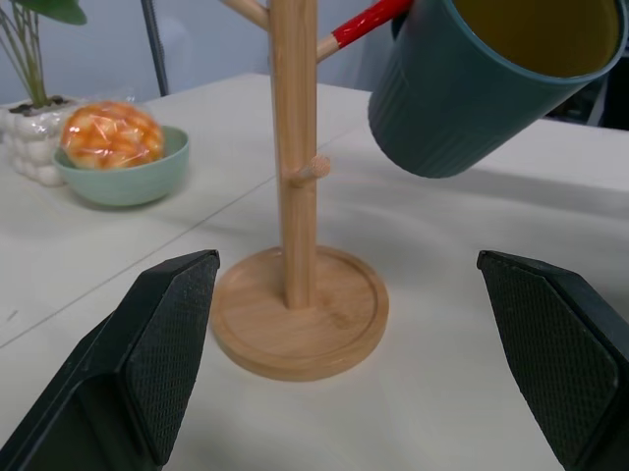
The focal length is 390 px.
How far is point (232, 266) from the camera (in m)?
0.329
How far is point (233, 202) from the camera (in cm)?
42.0
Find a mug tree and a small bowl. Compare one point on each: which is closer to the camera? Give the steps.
Mug tree: at (296, 158), depth ≈ 21.2 cm
Small bowl: at (123, 177), depth ≈ 36.0 cm
Compare the depths: 21.2 < 36.0
Answer: mug tree
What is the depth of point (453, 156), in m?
0.218
